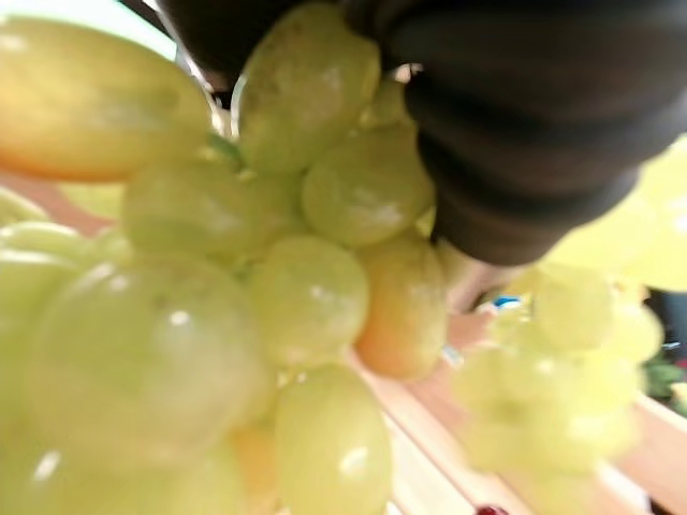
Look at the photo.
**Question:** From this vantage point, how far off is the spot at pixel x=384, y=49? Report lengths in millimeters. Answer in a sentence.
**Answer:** The z-distance from the camera to the spot at pixel x=384, y=49 is 69 mm.

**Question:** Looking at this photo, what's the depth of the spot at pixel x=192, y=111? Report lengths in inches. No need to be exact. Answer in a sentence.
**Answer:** In camera coordinates, the spot at pixel x=192, y=111 has a depth of 3 in.

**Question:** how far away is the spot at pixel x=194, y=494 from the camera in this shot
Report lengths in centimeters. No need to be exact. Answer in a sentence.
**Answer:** Seen from the camera, the spot at pixel x=194, y=494 lies at a depth of 6 cm.

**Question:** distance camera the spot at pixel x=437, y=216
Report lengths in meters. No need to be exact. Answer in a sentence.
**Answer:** The distance from the camera to the spot at pixel x=437, y=216 is 0.08 m.

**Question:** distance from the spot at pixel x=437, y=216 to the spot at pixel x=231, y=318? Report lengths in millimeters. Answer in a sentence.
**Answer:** The spot at pixel x=437, y=216 and the spot at pixel x=231, y=318 are 49 mm apart.

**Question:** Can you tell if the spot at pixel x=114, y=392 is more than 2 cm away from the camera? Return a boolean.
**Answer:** True

